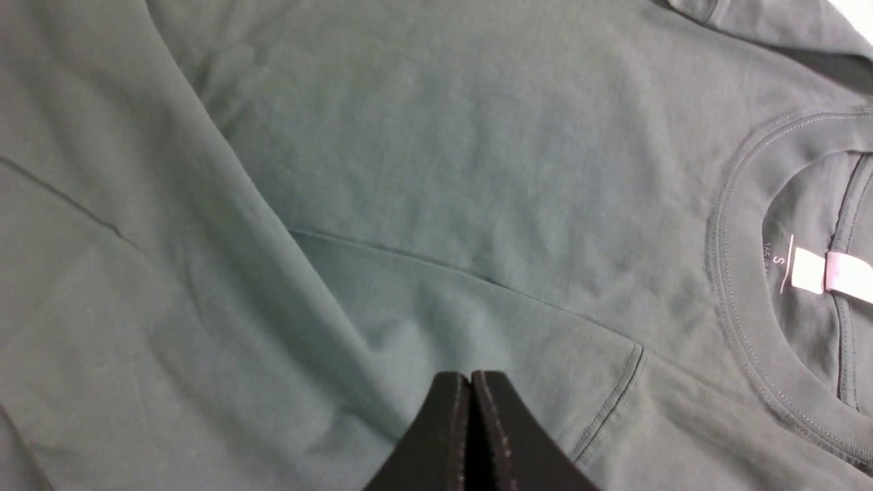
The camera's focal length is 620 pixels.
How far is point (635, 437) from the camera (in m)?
0.282
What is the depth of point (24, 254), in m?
0.260
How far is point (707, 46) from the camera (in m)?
0.335
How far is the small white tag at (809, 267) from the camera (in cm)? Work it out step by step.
True span ≈ 2.0 cm
Opposite edges: (806, 289), (812, 252)
Span in the image = sqrt((812 - 806)^2 + (289 - 252)^2) = 37 px
Depth = focal length * true span / span in the image = 620 * 2.0 / 37 = 33.5 cm
